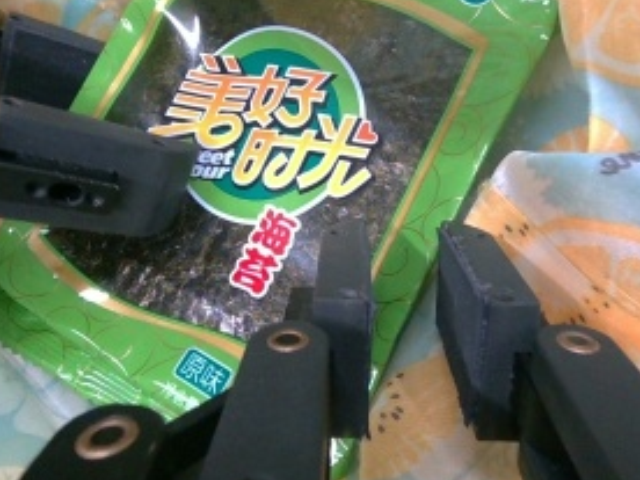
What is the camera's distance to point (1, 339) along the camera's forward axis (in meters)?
0.14

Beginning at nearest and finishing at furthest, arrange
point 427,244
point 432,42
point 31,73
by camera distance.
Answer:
point 427,244 → point 432,42 → point 31,73

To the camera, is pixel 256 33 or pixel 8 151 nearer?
pixel 8 151

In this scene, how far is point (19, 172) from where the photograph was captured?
0.285 feet

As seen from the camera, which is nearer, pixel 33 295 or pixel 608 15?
pixel 608 15

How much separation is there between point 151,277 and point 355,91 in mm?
69

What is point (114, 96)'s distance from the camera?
0.458 feet

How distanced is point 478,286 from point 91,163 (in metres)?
0.07

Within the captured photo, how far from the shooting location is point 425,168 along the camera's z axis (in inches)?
4.41

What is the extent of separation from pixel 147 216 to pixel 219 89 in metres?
0.04

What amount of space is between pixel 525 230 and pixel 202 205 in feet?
0.26

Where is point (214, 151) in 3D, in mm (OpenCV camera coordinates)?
(-27, -23, 132)

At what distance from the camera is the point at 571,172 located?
0.292 feet

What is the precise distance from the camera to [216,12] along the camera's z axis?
141 millimetres

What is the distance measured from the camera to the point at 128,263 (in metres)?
0.13

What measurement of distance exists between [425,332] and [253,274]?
0.05 meters

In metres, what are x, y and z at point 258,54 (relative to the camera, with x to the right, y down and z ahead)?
(-0.016, -0.049, 0.134)

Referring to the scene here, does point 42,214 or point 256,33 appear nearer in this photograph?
point 42,214

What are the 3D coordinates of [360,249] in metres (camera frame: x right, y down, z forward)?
(0.007, 0.002, 0.089)

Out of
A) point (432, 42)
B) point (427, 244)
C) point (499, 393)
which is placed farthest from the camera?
point (432, 42)

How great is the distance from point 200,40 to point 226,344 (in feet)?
0.28

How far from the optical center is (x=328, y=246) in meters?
0.09

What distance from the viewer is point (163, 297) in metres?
0.13
